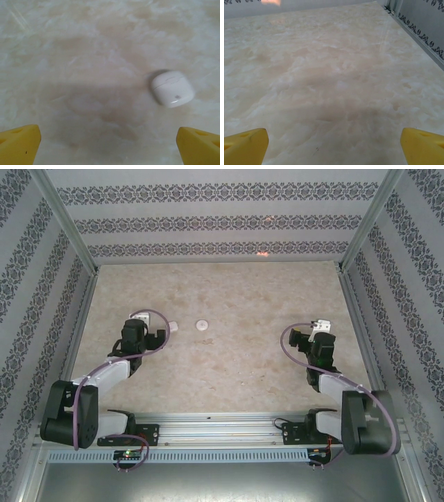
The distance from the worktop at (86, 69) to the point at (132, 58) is 7 cm.
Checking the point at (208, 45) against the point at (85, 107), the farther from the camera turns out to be the point at (208, 45).
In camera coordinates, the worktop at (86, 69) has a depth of 21 cm.
